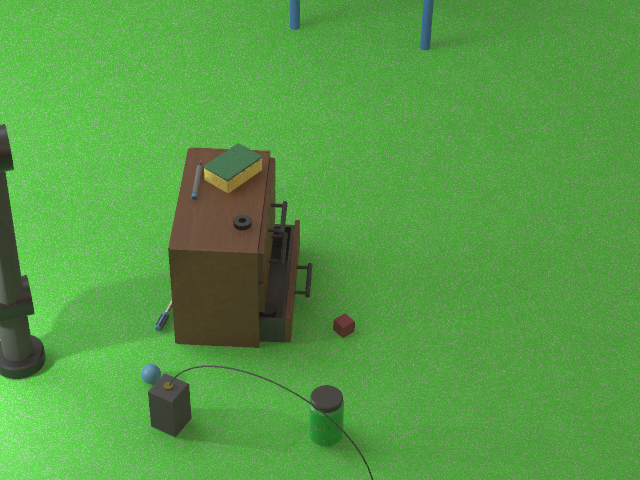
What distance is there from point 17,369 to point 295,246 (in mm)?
678

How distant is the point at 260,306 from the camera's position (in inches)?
120.80

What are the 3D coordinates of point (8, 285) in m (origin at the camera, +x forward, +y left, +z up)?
(2.878, 0.626, -0.091)

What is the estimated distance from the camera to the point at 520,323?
10.515 feet

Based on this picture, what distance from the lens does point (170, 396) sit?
287.9 cm

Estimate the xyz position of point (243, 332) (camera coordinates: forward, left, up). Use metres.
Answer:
(3.107, 0.166, -0.201)

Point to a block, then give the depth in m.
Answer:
[344, 325], 3.144 m

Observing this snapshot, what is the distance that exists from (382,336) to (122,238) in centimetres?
68.7

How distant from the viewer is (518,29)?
4106 mm

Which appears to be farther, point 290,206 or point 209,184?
point 290,206

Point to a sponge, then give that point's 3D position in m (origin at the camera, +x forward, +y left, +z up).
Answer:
(233, 168), at (3.099, 0.187, 0.155)

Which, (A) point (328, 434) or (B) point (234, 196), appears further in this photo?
(B) point (234, 196)

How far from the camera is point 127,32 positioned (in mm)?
4067

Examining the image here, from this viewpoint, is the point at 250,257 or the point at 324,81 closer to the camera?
the point at 250,257

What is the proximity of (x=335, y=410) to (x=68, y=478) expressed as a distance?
1.804ft

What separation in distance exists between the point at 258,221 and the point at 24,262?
0.643m

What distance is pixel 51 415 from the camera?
9.780ft

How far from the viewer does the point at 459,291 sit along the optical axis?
328.1cm

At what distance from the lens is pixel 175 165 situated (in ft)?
11.858
